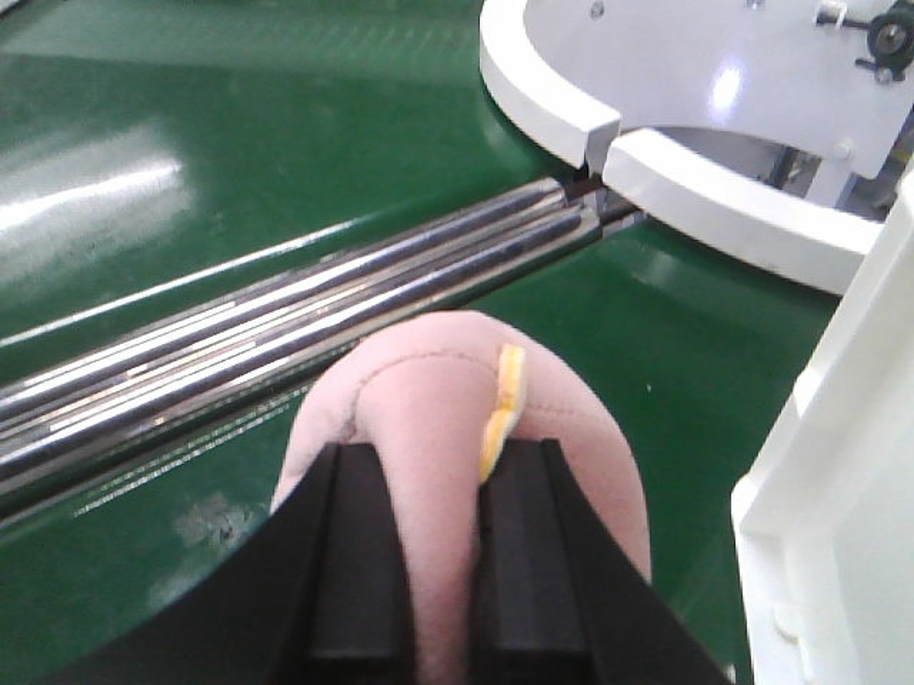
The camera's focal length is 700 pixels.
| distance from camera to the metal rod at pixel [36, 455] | 0.34 metres |
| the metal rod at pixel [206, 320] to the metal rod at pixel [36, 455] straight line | 0.12 metres |
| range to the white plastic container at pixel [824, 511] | 0.27 metres |
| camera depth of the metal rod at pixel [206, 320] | 0.42 metres |
